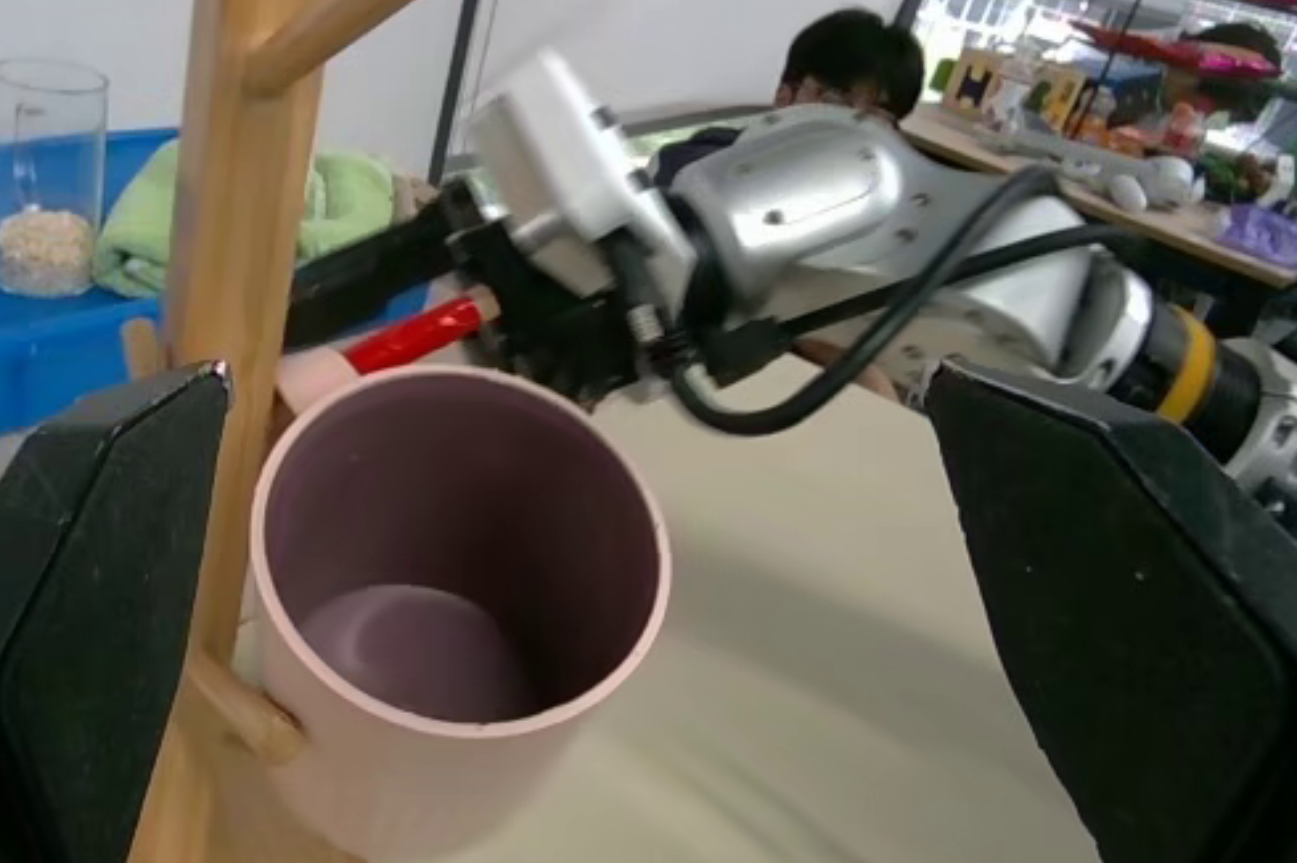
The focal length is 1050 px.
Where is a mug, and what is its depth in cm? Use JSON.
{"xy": [475, 639], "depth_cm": 27.5}
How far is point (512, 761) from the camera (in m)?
0.20
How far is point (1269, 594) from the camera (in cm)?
6.3
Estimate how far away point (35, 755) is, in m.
0.06
